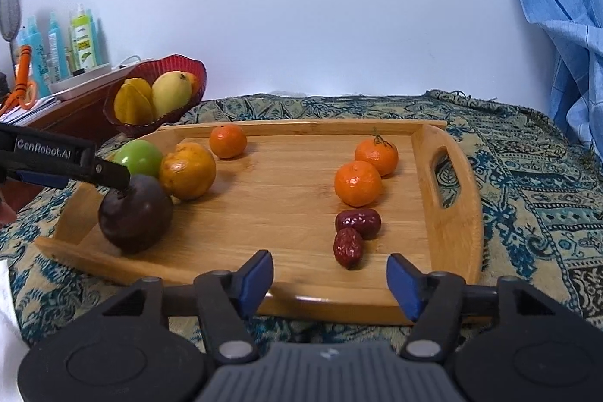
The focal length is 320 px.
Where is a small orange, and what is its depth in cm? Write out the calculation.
Pixel: (357, 180)
Opposite edges: (335, 192), (379, 175)
Size in pixels = √((379 − 335)² + (192 − 175)²) = 47 px
Actual size ≈ 3.6 cm
Depth = focal length × actual size / size in pixels = 320 × 3.6 / 47 = 24.5 cm
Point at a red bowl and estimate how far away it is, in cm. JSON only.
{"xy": [149, 70], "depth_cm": 59.7}
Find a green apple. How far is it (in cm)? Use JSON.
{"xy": [141, 156], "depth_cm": 26.2}
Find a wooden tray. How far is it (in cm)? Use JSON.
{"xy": [273, 199], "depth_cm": 26.8}
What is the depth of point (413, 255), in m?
0.20
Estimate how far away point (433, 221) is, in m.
0.22
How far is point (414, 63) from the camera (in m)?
0.65
